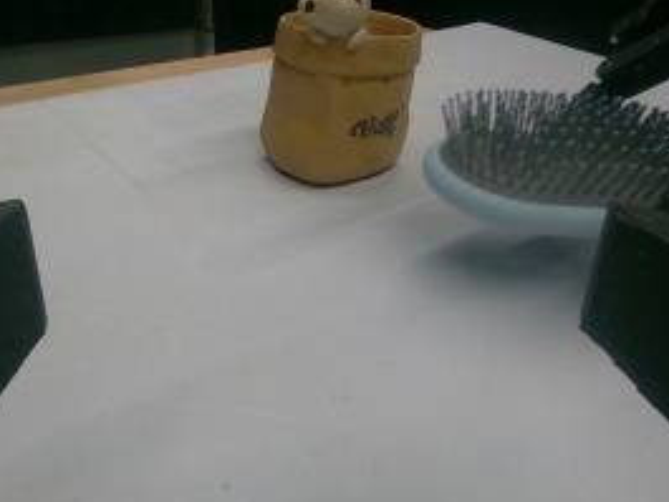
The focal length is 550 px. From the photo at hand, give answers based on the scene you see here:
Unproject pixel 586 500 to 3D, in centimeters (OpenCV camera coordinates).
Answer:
(7.1, 7.1, 16.1)

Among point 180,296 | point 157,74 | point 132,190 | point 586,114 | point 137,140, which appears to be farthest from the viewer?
point 157,74

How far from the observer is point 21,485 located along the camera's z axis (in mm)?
141

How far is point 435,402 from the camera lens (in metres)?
0.18

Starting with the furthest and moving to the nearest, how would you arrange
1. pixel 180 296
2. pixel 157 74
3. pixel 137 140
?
pixel 157 74, pixel 137 140, pixel 180 296

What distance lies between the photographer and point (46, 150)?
12.07 inches

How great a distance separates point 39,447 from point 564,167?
0.20m

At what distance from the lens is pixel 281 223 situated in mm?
266

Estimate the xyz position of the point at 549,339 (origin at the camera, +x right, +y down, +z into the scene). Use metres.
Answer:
(0.082, 0.034, 0.218)

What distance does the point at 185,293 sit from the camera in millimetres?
215

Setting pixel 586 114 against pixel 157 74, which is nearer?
pixel 586 114

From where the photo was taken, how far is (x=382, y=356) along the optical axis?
0.654ft

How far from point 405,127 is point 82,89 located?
0.867ft

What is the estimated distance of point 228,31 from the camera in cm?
219.5

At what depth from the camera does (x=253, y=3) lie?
222.1cm

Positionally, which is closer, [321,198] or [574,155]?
[574,155]

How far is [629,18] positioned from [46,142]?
311 mm

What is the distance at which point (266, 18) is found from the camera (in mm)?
2301

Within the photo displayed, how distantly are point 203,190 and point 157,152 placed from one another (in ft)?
0.18

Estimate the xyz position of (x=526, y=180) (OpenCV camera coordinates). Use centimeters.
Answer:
(7.2, -2.7, 21.4)

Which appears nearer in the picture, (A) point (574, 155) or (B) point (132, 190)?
(A) point (574, 155)

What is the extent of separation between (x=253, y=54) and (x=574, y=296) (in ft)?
1.38

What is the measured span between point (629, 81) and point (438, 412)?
169mm
